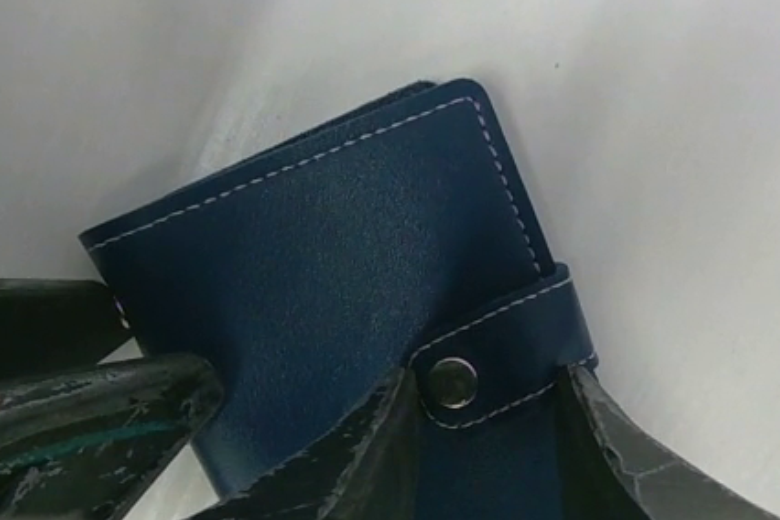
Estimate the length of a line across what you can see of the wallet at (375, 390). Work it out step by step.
Actual span ~ 8.2 cm
Endpoints: (205, 469), (578, 297)
Apparent span = sqrt((578 - 205)**2 + (469 - 297)**2) = 411 px
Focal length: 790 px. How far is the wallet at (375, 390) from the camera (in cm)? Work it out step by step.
Distance from the camera = focal length * actual span / apparent span = 790 * 8.2 / 411 = 15.8 cm
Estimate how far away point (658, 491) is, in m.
0.086
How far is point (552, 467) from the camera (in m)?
0.163
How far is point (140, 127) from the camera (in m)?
0.149
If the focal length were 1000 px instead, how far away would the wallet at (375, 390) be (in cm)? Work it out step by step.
Distance from the camera = focal length * actual span / apparent span = 1000 * 8.2 / 411 = 20.0 cm
